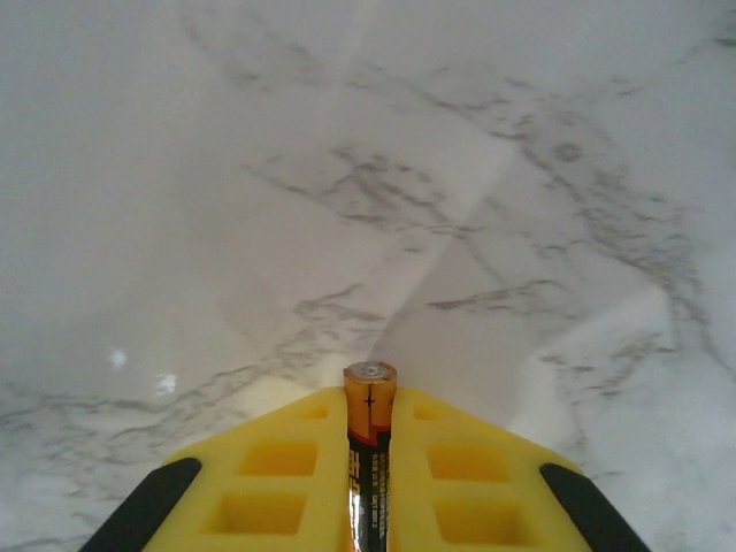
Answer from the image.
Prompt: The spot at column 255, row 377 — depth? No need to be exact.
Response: Around 9 centimeters

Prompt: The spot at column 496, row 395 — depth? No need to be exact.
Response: Around 10 centimeters

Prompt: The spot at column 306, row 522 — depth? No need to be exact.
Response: Around 5 centimeters

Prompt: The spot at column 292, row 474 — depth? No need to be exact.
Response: Around 7 centimeters

